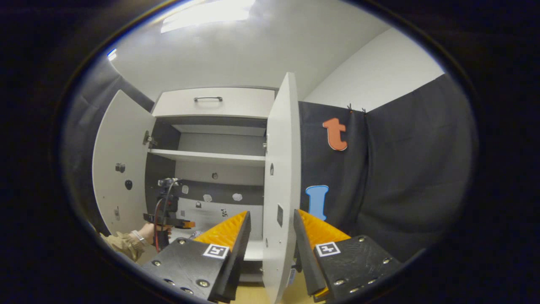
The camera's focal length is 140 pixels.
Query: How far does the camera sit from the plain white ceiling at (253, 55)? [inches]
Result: That's 48.5 inches.
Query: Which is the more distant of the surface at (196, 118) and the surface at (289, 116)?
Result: The surface at (196, 118) is more distant.
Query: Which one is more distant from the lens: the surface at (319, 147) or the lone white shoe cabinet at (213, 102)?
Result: The surface at (319, 147) lies farther out.
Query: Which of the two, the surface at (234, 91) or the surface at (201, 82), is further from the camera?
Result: The surface at (201, 82) is the farther one.
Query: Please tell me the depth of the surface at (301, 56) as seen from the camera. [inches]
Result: It's roughly 49.9 inches from the lens.
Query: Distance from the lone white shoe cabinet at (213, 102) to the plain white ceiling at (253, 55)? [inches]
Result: Close to 56.6 inches.
